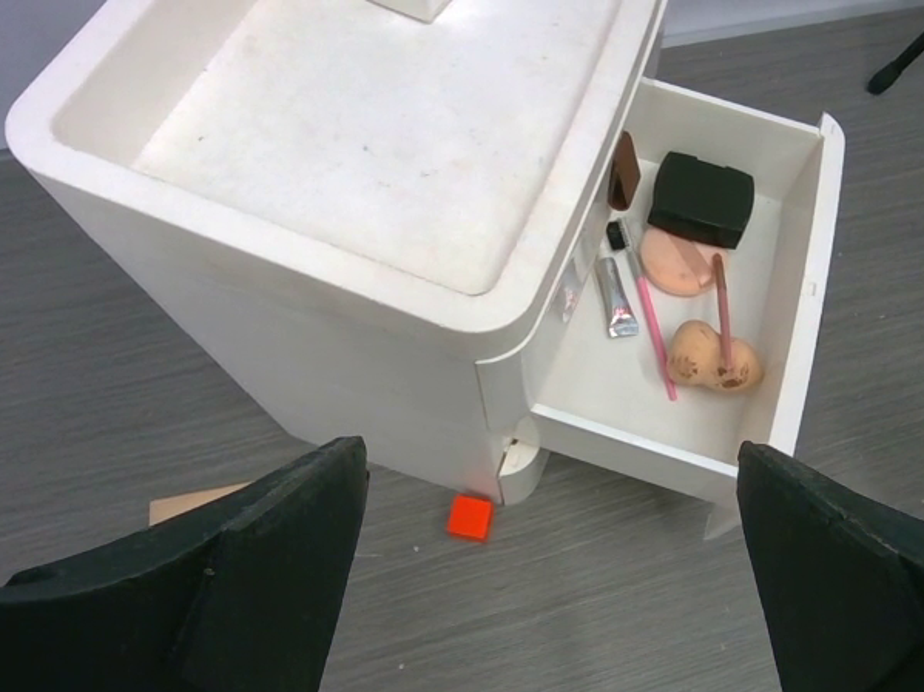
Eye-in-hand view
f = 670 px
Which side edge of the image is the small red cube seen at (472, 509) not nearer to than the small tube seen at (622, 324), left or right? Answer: right
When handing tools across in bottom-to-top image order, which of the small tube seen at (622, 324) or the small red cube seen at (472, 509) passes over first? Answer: the small red cube
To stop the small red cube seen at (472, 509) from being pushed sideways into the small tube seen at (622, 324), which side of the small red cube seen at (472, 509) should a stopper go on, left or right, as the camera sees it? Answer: right
